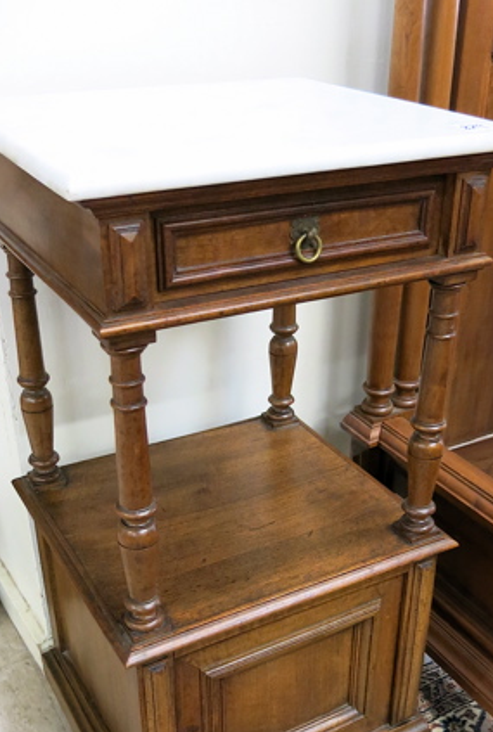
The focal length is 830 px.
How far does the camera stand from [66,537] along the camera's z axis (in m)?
1.18

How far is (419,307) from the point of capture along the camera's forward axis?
1528 millimetres

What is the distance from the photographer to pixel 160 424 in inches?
57.1

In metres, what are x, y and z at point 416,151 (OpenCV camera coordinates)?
(0.18, -0.22, 0.88)

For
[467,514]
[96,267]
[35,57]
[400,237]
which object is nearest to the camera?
[96,267]

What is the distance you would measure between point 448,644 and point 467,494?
0.97ft

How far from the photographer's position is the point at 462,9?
4.47ft

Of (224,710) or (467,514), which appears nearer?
(224,710)

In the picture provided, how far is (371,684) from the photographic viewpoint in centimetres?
124

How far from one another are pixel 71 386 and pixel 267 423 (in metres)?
0.35

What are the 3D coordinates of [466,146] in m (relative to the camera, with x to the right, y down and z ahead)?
(0.24, -0.23, 0.91)

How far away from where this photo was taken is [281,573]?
3.63ft

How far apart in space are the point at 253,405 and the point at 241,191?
2.46ft

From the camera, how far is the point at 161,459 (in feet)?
4.47

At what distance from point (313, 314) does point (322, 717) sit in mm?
693

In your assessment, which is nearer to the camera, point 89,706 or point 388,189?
point 388,189

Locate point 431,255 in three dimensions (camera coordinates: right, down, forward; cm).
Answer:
(22, -13, 100)

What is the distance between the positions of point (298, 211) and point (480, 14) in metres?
0.69

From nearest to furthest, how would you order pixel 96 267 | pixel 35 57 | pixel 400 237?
pixel 96 267
pixel 400 237
pixel 35 57

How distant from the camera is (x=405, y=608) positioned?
1211 millimetres

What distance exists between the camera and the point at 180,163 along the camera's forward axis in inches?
30.9

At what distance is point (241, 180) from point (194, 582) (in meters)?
0.55

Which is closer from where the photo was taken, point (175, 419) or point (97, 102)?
point (97, 102)
